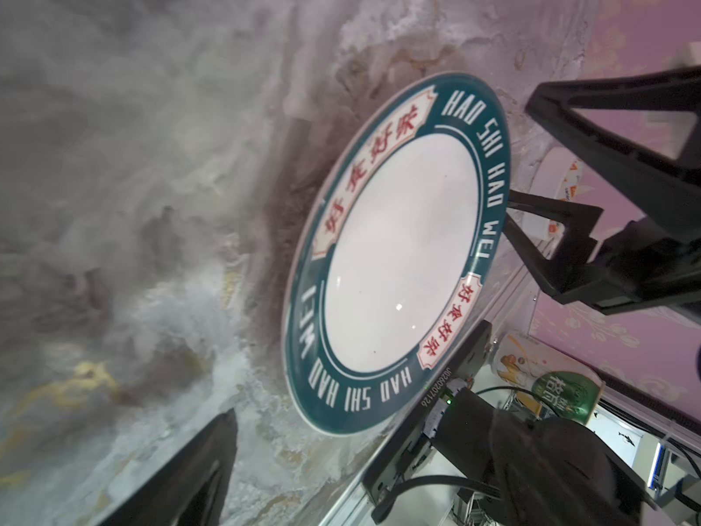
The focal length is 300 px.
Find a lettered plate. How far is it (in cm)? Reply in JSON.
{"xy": [394, 254], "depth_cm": 15.7}
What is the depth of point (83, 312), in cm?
7.5
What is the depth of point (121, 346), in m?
0.084
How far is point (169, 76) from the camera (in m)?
0.072
